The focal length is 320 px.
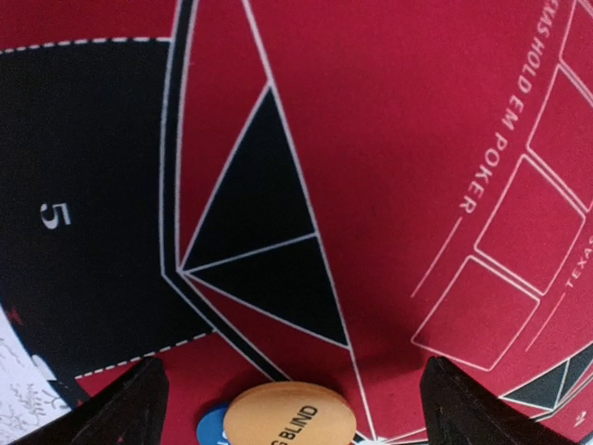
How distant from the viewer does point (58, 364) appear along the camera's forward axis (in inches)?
4.01

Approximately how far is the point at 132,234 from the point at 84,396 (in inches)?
3.57

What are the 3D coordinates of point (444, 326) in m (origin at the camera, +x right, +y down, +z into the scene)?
(0.051, 0.037, 0.094)

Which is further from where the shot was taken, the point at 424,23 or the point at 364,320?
the point at 364,320

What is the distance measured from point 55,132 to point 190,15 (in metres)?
0.056

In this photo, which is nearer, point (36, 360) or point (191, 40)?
point (191, 40)

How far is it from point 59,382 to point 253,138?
139 mm

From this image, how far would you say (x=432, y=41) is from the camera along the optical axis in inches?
2.88

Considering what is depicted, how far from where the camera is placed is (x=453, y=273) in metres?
0.090

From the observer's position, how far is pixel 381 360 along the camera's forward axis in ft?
0.319

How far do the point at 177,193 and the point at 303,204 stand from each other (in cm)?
3.5

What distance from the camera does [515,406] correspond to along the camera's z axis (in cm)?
10.8

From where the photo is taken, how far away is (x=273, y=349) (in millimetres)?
96

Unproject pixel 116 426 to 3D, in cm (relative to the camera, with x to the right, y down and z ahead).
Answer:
(-4.6, 5.4, 6.1)

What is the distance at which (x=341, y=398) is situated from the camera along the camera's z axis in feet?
0.316

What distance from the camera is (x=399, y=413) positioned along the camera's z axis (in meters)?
0.105

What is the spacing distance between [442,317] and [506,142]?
2.35 inches

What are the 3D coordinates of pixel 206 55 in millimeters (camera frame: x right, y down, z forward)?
(-23, -44, 75)

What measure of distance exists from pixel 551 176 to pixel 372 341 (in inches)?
3.29

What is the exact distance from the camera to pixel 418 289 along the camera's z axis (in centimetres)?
9.1

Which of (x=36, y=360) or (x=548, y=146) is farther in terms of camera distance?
(x=36, y=360)
